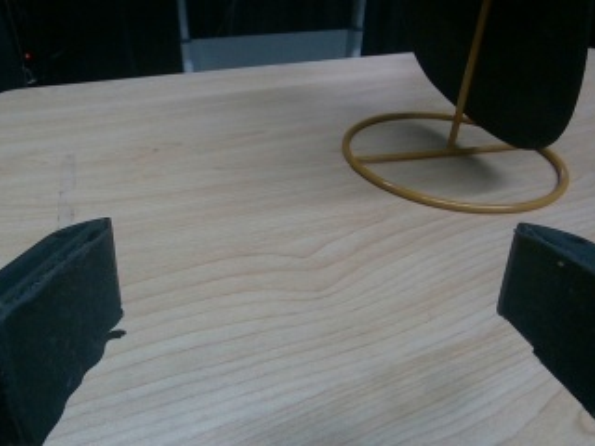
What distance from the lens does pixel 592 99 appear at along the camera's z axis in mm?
439

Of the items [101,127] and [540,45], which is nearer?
[540,45]

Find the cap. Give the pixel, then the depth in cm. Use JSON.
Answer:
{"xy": [510, 64], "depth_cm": 25.0}

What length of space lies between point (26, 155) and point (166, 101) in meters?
0.14

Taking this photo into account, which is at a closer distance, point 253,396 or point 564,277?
point 564,277

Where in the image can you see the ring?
[454, 162]

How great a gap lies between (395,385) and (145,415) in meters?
0.09

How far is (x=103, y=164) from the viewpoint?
0.29m

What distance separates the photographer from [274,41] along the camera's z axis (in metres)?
1.71

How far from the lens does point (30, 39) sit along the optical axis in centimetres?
158.4

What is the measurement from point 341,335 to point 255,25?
1931 mm

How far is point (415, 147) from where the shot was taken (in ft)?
1.07

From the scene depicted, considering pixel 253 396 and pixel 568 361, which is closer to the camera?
pixel 568 361

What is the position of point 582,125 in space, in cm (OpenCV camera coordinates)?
(25.7, -8.8, 38.0)

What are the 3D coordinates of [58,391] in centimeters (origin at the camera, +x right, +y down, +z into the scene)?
(-4.2, 2.9, 6.7)

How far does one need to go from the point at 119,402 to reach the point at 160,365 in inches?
0.77

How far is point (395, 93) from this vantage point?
0.44 meters

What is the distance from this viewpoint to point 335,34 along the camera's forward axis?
181.2cm

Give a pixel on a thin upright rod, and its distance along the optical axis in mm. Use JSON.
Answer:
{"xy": [469, 71], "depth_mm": 275}

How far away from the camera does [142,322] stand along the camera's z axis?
6.84 inches
